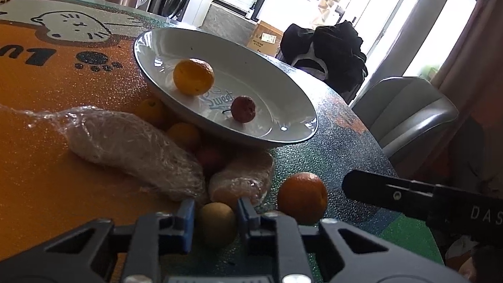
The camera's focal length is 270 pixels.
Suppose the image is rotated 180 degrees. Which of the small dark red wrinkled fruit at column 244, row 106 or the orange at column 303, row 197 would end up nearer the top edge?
The orange.
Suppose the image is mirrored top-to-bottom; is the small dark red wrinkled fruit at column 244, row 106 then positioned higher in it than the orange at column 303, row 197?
No.
